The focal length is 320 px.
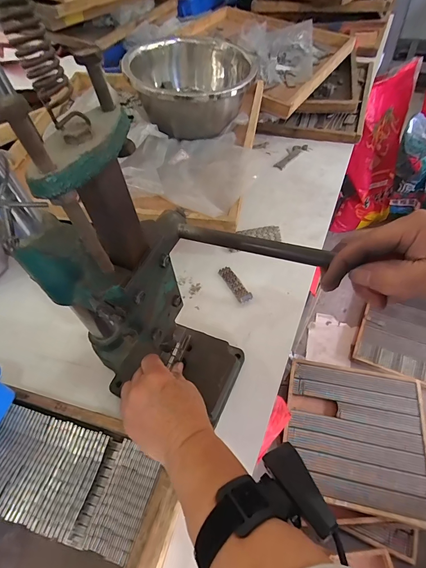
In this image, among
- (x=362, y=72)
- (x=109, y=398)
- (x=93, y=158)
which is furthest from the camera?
(x=362, y=72)

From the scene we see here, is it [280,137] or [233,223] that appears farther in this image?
[280,137]

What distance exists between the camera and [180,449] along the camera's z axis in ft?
0.87

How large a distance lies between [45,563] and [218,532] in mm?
189

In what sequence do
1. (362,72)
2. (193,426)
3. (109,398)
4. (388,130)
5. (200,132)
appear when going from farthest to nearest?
1. (388,130)
2. (362,72)
3. (200,132)
4. (109,398)
5. (193,426)

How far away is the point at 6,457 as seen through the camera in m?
0.32

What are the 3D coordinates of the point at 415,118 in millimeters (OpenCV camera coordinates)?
(716, -578, 1139)

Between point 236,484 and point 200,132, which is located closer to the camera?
point 236,484

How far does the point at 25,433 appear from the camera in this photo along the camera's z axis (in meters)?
0.34

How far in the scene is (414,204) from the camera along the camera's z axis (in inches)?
51.74

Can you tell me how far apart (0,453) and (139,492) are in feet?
0.52

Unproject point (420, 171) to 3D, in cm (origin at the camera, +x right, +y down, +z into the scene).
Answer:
(75.6, -40.4, 116.3)

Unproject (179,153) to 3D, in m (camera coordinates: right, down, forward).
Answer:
(-0.053, -0.207, 0.526)

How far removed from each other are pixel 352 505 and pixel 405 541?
0.609ft

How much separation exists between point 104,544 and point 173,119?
0.56 m

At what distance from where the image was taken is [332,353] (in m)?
1.19

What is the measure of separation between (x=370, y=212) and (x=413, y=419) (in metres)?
0.97

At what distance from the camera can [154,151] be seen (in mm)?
516

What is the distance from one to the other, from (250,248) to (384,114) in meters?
1.43

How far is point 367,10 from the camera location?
1000mm

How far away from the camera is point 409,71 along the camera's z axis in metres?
1.29

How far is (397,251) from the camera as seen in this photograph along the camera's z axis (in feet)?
0.73

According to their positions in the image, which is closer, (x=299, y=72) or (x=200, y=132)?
(x=200, y=132)
